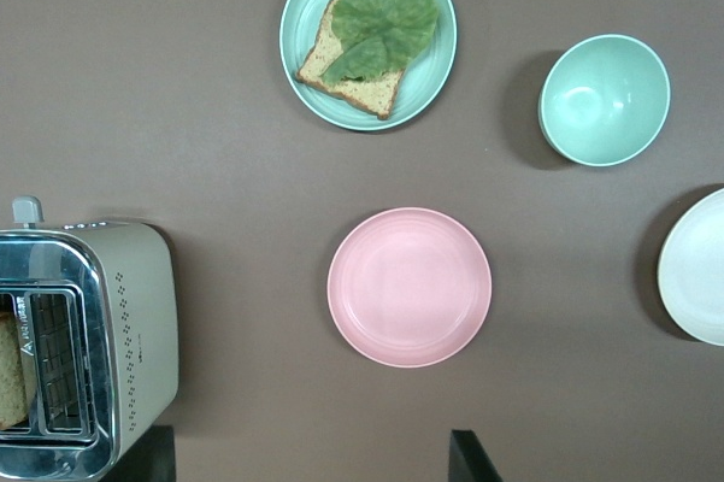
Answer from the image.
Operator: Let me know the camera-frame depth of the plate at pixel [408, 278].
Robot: roughly 58.7cm
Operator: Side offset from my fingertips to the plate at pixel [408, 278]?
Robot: right by 9.3cm
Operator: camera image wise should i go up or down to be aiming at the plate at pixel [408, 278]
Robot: up
